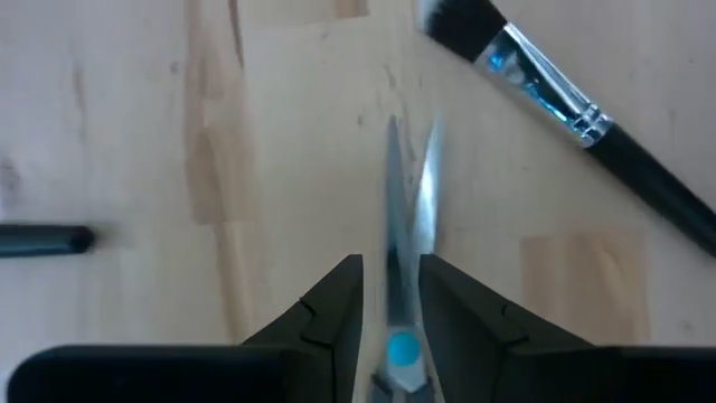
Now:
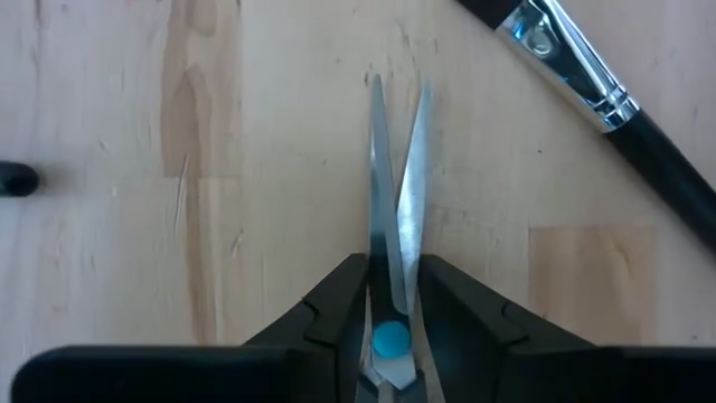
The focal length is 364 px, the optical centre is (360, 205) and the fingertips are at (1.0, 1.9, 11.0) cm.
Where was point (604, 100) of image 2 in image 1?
[580, 118]
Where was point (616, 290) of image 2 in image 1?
[607, 288]
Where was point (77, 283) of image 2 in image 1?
[132, 317]
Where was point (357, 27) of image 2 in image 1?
[347, 76]
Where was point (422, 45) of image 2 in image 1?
[406, 82]
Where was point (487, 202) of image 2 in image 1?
[480, 217]
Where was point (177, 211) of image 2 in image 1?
[212, 252]
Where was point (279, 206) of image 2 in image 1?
[295, 239]
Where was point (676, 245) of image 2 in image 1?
[661, 242]
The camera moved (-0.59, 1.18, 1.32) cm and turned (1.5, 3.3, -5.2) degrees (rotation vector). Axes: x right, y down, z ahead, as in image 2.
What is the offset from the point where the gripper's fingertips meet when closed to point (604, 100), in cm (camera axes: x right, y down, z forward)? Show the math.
Match in image 1: (580, 118)
Lens distortion: small
Without the rotation = (580, 118) rotated by (-1.5, -3.3, 5.2) degrees = (558, 149)
Shift in y = 149 - 100 = 49 px
Pixels from centre = 149 - 205 = -56 px
Depth = (focal length × move down - pixels from centre × move ahead) / shift = (364 × 1.18 - (-56) × 1.32) / 49 = (429.52 - (-73.92)) / 49 = 503.44 / 49 = 10.3 cm
Right of the camera = (x - centre x) × depth / focal length = (604 - 360) × 10.3 / 364 = 6.9 cm
Down from the camera = (y - centre y) × depth / focal length = (100 - 205) × 10.3 / 364 = -3.0 cm
Offset = (right, down, depth) - fingertips = (6.9, -3.0, 10.3) - (1.0, 1.9, 11.0) = (5.9, -4.9, -0.7) cm
Would closing now pinch that exact spot? no
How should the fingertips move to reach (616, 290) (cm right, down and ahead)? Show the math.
Match in image 1: (607, 288)
Lens distortion: small
Without the rotation = (607, 288) rotated by (-1.5, -3.3, 5.2) degrees = (571, 315)
Shift in x = 571 - 616 = -45 px
Pixels from centre = 571 - 360 = 211 px
Depth = (focal length × move right - pixels from centre × move ahead) / shift = (364 × (-0.59) - 211 × 1.32) / (-45) = (-214.76 - 278.52) / (-45) = -493.28 / (-45) = 11.0 cm
Right of the camera ≈ 7.9 cm
Down from the camera ≈ 2.6 cm
Offset = (right, down, depth) - fingertips = (7.9, 2.6, 11.0) - (1.0, 1.9, 11.0) = (6.9, 0.7, 0.0) cm
Would closing now pinch that exact spot? no
